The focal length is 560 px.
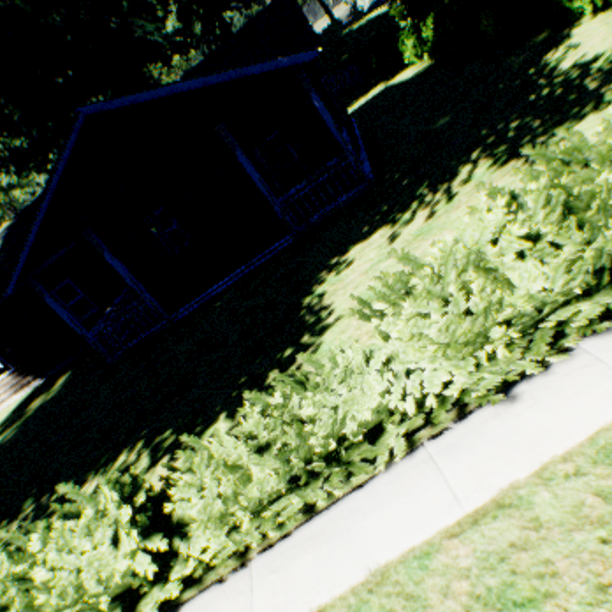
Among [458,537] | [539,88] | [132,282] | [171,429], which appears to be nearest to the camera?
[458,537]

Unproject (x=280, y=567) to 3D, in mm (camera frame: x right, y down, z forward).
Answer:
(-257, 2622, 5337)

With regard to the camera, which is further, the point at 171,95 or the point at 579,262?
the point at 171,95

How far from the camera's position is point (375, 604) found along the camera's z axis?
4237 millimetres

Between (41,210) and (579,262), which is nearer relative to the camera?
(579,262)

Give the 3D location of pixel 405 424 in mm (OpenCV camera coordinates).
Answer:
(1050, 1273, 5756)

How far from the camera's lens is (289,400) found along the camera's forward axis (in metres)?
6.32

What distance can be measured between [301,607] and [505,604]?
6.36 ft

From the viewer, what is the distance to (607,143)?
5.86 metres

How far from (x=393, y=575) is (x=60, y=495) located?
9.39 metres

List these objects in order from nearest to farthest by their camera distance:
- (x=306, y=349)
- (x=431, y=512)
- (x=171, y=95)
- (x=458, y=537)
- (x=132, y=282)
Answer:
(x=458, y=537) < (x=431, y=512) < (x=306, y=349) < (x=171, y=95) < (x=132, y=282)

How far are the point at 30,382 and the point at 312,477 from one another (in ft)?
74.6

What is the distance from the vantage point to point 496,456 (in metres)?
4.77

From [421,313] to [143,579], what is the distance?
13.6 ft

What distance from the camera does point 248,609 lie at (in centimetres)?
512

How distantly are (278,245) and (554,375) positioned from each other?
489 inches

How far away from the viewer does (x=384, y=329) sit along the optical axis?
613 cm

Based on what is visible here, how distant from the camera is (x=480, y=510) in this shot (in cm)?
437

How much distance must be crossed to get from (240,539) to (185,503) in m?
0.70

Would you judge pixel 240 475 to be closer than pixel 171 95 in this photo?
Yes

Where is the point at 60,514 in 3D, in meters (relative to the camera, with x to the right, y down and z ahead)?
(-2.93, 2.53, 6.66)

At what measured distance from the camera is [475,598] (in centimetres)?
373

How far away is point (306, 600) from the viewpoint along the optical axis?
4744 millimetres
